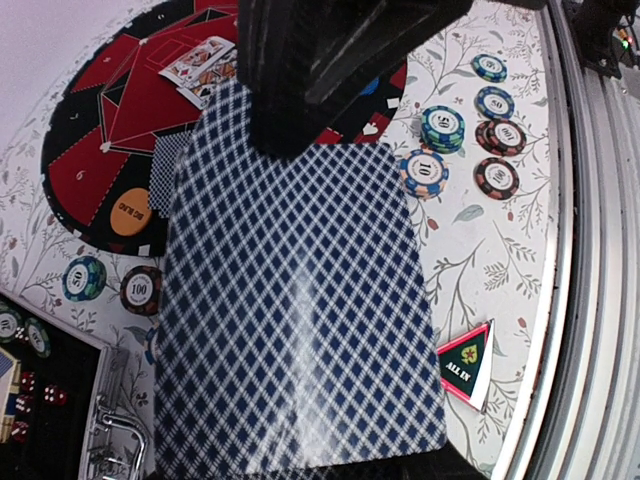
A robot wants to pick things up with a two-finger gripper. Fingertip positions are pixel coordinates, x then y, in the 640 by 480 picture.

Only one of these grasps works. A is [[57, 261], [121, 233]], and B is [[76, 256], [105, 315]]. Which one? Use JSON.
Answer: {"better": "B", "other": "misses"}

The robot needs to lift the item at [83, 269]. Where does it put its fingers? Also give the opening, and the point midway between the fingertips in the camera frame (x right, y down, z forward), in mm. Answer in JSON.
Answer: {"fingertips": [[79, 316], [102, 250]], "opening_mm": 64, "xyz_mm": [-204, 43, 257]}

